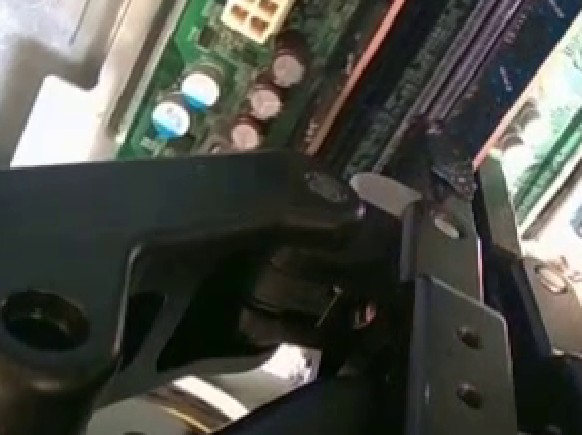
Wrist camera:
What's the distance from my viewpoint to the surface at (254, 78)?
Somewhere near 17.6 centimeters.
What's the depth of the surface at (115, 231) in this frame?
About 8.8 centimeters from the camera.
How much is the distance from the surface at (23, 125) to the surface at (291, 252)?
The distance is about 12.8 centimeters.
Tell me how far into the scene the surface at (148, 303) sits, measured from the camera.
It's roughly 9.4 centimeters from the lens.
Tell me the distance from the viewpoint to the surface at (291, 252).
10.7 centimeters.
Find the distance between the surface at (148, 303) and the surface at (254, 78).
Somewhere around 9.2 centimeters.
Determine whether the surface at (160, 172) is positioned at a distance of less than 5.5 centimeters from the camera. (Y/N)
N
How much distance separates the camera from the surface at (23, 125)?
The surface at (23, 125) sits about 21.3 centimeters away.
